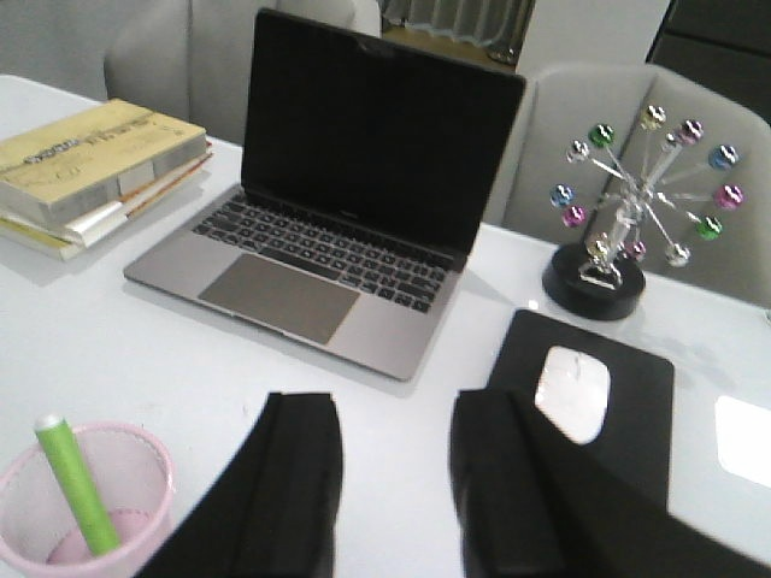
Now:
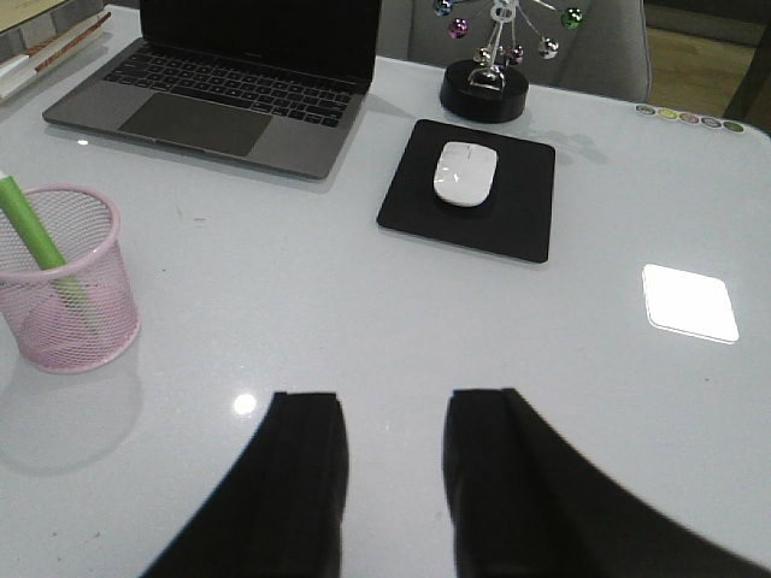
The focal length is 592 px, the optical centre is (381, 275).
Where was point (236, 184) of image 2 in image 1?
[312, 379]
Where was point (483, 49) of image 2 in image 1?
[600, 243]
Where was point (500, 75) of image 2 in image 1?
[616, 272]
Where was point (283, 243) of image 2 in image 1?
[356, 471]
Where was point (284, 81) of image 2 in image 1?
[378, 248]
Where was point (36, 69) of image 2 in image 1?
[127, 214]
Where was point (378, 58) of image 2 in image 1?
[481, 227]
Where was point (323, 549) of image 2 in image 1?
on the gripper
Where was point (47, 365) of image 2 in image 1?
out of view
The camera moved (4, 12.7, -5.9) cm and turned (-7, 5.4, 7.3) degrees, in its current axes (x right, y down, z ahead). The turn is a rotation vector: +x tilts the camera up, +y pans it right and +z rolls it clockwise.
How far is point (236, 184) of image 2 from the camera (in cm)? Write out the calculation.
In image 1: (312, 379)
Lens distortion: small
Corrected for the turn = (312, 379) rotated by (7, -5.4, -7.3) degrees = (265, 318)
Disparity in y = 318 - 184 = 134 px
Pixels from centre = 318 - 275 = 43 px
Depth = (focal length * move down - pixels from centre * move ahead) / disparity = (592 * 12.7 - 43 * (-5.9)) / 134 = (7518.4 - (-253.7)) / 134 = 7772.1 / 134 = 58.0 cm
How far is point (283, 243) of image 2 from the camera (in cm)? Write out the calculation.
In image 1: (356, 471)
Lens distortion: small
Corrected for the turn = (356, 471) rotated by (7, -5.4, -7.3) degrees = (322, 400)
Disparity in y = 400 - 243 = 157 px
Pixels from centre = 400 - 275 = 125 px
Depth = (focal length * move down - pixels from centre * move ahead) / disparity = (592 * 12.7 - 125 * (-5.9)) / 157 = (7518.4 - (-737.5)) / 157 = 8255.9 / 157 = 52.6 cm
